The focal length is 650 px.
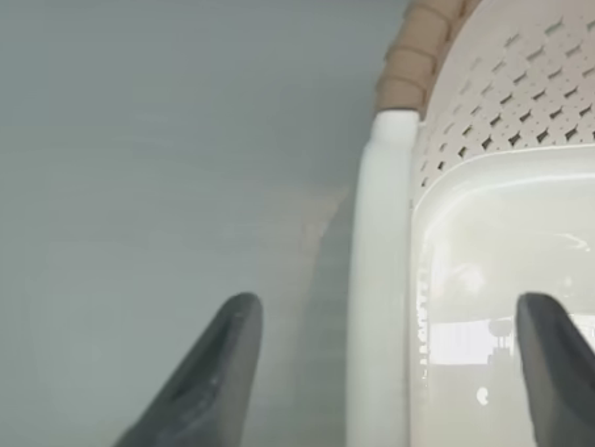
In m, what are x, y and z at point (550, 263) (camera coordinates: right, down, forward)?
(0.099, 0.016, 0.242)

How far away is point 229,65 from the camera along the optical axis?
261mm

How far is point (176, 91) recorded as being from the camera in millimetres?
260

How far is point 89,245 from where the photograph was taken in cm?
25.5

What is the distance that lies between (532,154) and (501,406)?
98mm

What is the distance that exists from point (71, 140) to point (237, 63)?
69mm

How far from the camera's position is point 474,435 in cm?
23.6

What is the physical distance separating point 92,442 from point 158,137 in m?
0.117

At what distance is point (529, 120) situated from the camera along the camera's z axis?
0.708 ft

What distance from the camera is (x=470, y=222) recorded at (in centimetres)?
24.5

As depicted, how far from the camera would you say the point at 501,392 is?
0.779 feet

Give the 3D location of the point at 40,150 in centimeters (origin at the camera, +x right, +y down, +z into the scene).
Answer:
(-9.7, -2.7, 25.9)

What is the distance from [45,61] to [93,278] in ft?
0.282

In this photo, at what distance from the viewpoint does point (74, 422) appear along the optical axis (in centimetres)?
24.7

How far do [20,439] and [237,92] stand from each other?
0.501 feet

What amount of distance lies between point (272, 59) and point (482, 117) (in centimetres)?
9.3

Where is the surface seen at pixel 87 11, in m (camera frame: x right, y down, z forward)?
(-0.081, -0.082, 0.265)

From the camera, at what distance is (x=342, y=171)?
0.254 metres
